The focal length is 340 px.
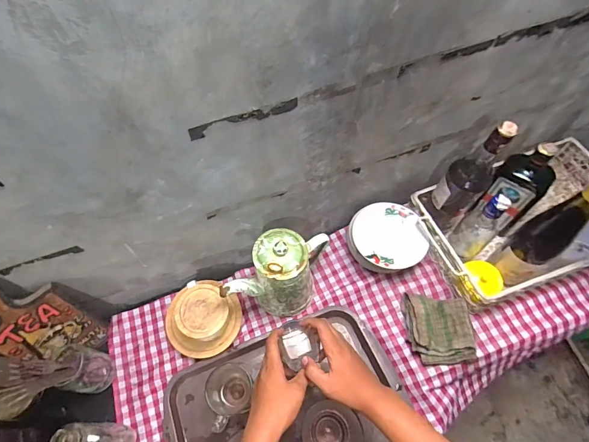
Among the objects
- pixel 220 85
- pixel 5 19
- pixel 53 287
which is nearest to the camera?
pixel 5 19

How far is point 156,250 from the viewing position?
24.50 inches

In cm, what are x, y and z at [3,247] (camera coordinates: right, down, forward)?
(-42.4, 3.8, 47.0)

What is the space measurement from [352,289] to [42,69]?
2.107 feet

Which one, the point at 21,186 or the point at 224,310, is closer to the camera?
the point at 21,186

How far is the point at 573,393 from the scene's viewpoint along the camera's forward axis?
1.38 m

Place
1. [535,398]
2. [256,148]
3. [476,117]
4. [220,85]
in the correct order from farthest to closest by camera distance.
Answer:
[535,398] → [476,117] → [256,148] → [220,85]

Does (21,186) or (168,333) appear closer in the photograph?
(21,186)

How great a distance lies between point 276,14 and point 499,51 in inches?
14.40

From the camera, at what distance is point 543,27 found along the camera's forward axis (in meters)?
0.53

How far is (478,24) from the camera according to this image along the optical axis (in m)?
0.47

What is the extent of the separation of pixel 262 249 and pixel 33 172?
0.35m

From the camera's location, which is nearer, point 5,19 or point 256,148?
point 5,19

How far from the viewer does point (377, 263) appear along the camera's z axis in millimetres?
688

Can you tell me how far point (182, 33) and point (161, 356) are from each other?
62.0 cm

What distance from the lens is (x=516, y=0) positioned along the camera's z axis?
462 mm

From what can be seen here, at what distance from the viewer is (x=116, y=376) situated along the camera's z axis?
2.233 feet

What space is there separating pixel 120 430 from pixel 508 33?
0.91 m

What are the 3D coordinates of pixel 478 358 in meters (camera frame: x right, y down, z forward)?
(0.342, 0.259, 0.675)

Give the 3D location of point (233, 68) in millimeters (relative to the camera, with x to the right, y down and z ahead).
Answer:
(-69, -171, 380)

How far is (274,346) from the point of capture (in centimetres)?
52.1

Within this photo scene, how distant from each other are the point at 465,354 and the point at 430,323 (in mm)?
76

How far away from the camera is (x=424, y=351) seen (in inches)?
25.67
